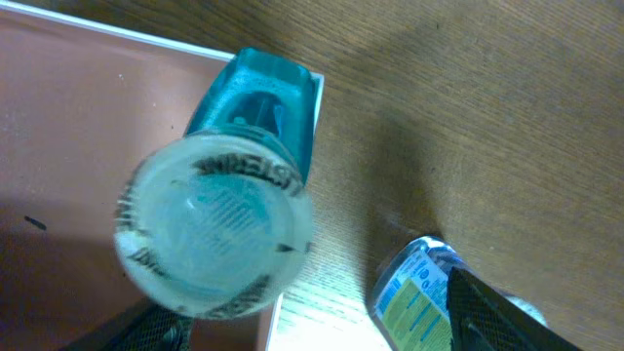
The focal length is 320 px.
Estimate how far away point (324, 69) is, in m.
0.218
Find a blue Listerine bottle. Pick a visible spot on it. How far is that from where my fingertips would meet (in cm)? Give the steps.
Where the fingertips would meet: pixel (308, 290), depth ≈ 9.5 cm
Blue Listerine bottle: pixel (215, 228), depth ≈ 4.9 cm
Forward = object depth − fingertip depth = 4.9 − 9.5 = -4.6 cm
Right of the fingertips ≈ -1.4 cm
Down from the fingertips ≈ -2.7 cm
Straight-line distance = √(forward² + right² + down²) = √((-4.6)² + (-1.4)² + (-2.7)²) = 5.5 cm
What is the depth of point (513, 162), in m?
0.246
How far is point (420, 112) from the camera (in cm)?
23.1
